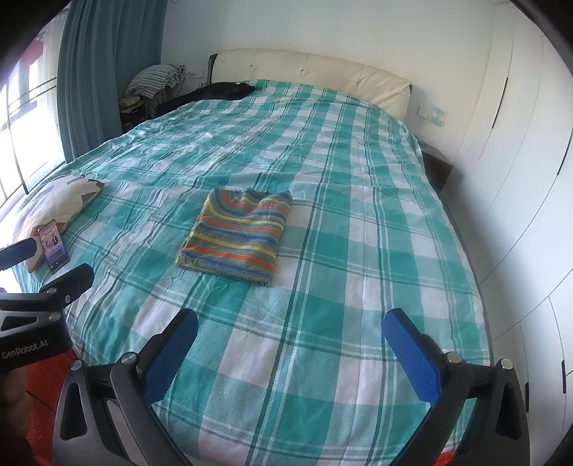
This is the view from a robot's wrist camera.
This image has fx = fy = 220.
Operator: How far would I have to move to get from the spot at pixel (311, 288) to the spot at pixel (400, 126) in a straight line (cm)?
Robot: Looks like 150 centimeters.
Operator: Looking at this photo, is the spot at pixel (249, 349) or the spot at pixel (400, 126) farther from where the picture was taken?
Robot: The spot at pixel (400, 126) is further.
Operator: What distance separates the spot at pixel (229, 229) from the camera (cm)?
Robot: Approximately 45 centimeters.
